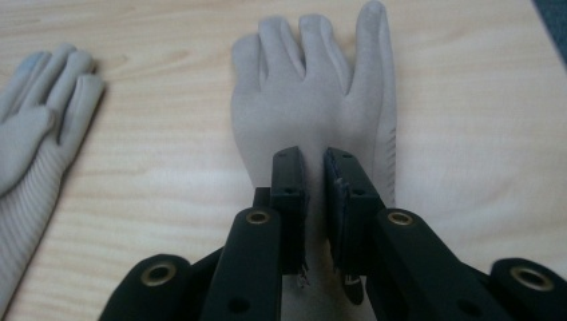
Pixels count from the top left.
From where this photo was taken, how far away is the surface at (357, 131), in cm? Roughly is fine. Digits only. 13
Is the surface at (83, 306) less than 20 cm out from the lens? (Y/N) Y.
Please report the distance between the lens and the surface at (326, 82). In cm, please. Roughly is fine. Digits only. 16
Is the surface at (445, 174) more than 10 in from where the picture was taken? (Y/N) N.
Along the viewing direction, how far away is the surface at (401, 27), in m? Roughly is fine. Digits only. 0.19
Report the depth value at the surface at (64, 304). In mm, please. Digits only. 138
